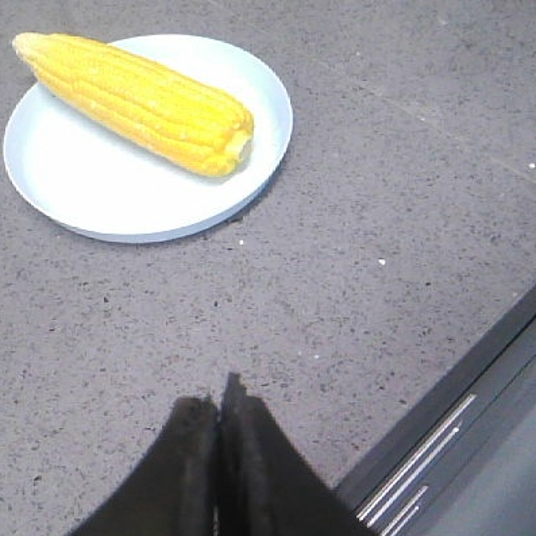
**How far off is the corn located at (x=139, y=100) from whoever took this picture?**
~39 centimeters.

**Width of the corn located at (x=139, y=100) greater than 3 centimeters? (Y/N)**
Y.

